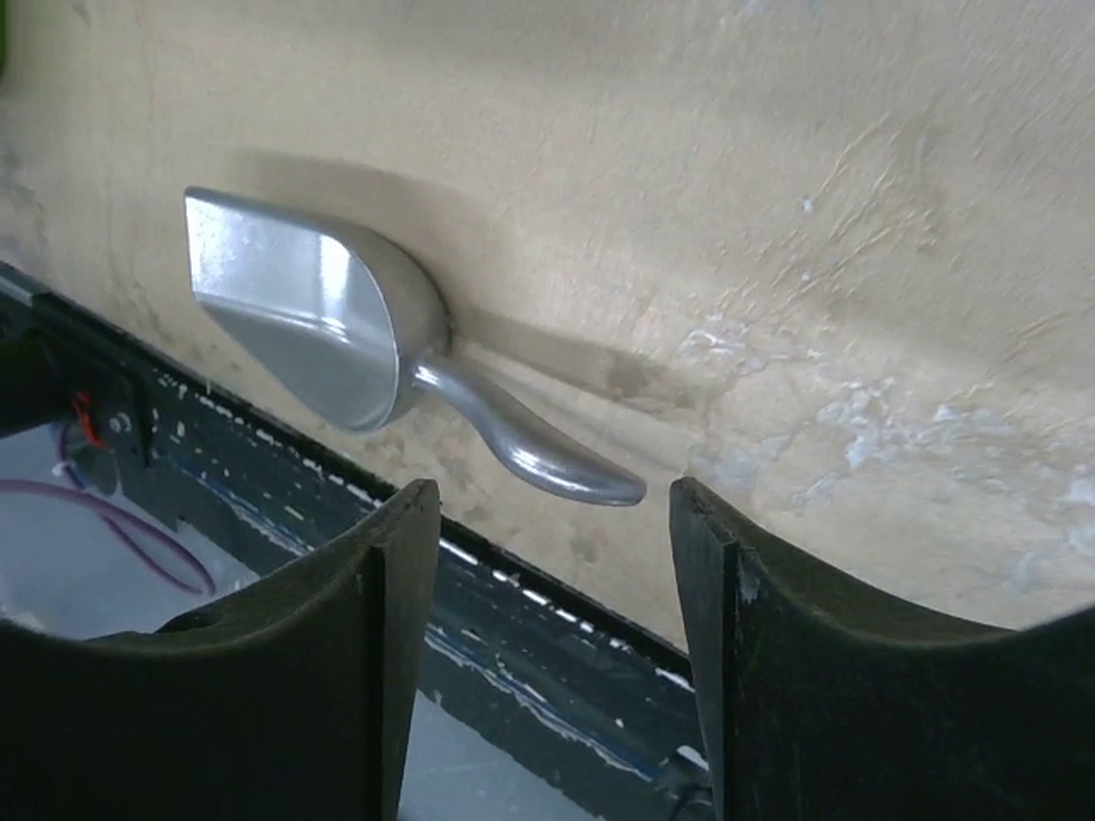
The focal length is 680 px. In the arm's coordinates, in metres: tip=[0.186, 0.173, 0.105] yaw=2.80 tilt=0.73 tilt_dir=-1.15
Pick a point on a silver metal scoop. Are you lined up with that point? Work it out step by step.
Silver metal scoop: at (339, 315)
Going straight down, the gripper lands at: (706, 375)
Error right in the image ≈ -0.140 m
Error up in the image ≈ 0.010 m
Image right, in the arm's axes = (cos(yaw), sin(yaw)) = (cos(2.80), sin(2.80)) = (-0.942, 0.335)
Image up, in the arm's axes = (-sin(yaw), cos(yaw)) = (-0.335, -0.942)
Move = error right × image right + error up × image up = -0.140 × (-0.942, 0.335) + 0.010 × (-0.335, -0.942) = (0.129, -0.056) m
Goal = tip + move = (0.186, 0.173) + (0.129, -0.056) = (0.315, 0.117) m
Length of the move = √(0.129² + (-0.056)²) = 0.141 m
Lined up (within 0.02 m)? 0.141 ≥ 0.02, so no
